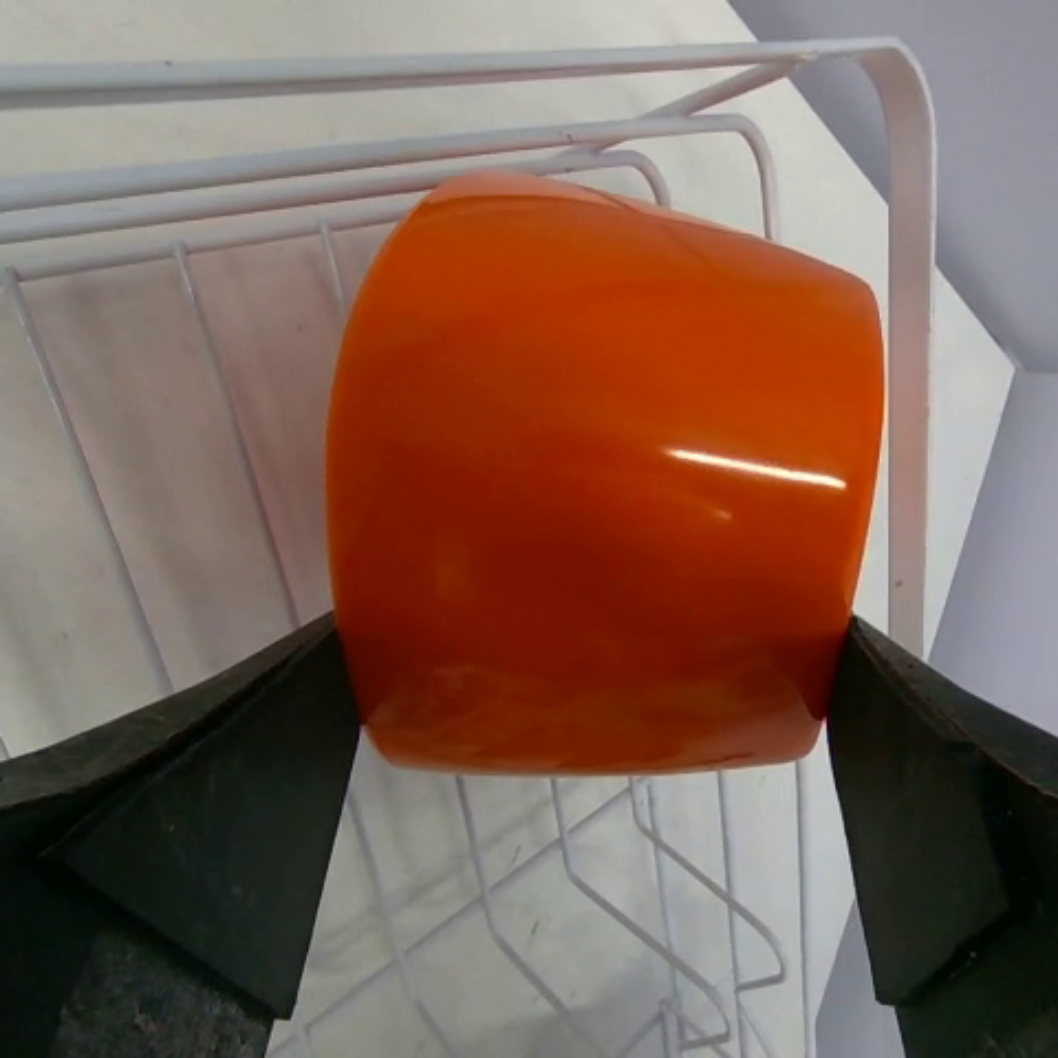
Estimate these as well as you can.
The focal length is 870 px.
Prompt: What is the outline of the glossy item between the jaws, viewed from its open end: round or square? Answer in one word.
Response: Round

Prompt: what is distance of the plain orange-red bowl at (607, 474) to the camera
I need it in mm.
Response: 119

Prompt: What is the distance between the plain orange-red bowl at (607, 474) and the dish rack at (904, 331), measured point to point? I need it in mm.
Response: 105

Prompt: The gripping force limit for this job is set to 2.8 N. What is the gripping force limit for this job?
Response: The gripping force limit is 2.8 N.

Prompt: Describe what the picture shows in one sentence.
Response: Two black gripper fingers hold a glossy orange bowl or cup over a white wire rack on a pale surface.

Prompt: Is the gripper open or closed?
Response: The gripper is partly open, with its fingers closed around an object.

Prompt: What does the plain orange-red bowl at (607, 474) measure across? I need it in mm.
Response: 78

